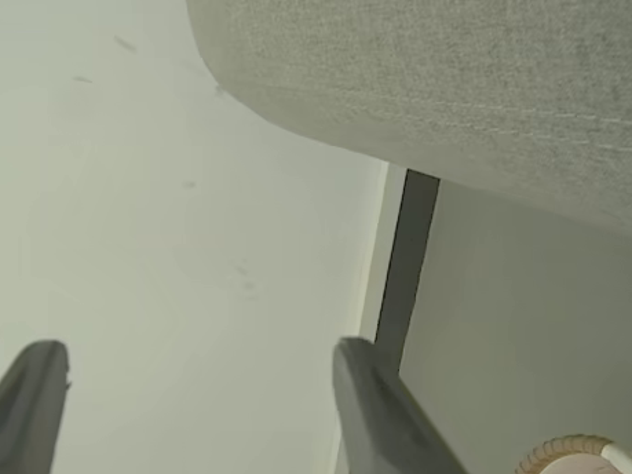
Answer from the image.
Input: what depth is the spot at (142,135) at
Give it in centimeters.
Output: 61.3
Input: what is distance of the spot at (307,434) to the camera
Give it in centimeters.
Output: 77.6
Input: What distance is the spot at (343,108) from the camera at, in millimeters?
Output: 300
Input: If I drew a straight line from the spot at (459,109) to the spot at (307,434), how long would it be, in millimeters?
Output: 621
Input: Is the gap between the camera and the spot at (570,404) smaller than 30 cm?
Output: no
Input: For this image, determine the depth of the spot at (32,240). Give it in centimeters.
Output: 60.0
